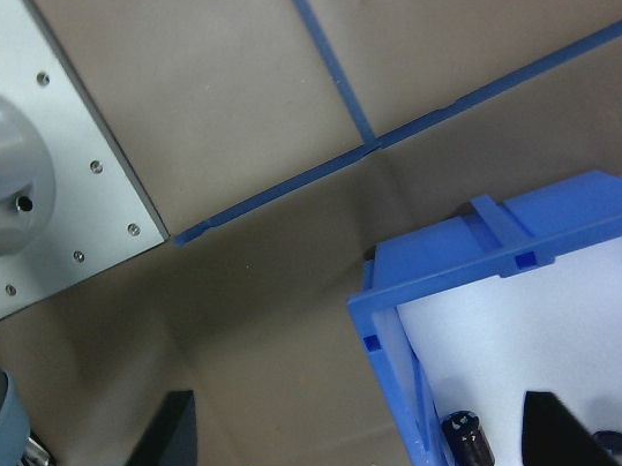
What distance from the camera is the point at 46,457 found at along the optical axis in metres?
0.543

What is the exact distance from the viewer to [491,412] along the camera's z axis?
0.450 m

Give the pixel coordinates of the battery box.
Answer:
[392, 336]

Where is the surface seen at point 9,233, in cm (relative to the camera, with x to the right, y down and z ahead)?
(-25.0, 0.0, 44.1)

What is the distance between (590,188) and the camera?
0.365m

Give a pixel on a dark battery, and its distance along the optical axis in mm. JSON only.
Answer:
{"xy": [467, 440], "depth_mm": 422}

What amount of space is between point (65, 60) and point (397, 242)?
1.010ft

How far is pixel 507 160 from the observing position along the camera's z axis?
411mm

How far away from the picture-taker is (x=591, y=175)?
0.394 metres

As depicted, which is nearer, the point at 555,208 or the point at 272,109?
the point at 555,208

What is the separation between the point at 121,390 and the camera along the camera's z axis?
1.683 ft

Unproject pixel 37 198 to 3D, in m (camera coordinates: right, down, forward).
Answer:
(-0.219, -0.027, 0.426)

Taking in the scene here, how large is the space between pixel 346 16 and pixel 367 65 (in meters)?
0.038

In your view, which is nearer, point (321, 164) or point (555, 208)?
point (555, 208)

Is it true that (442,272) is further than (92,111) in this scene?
No

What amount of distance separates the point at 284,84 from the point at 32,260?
277 mm

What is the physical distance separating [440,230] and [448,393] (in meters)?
0.143

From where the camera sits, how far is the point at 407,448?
1.077ft

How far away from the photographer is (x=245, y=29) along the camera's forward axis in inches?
16.14
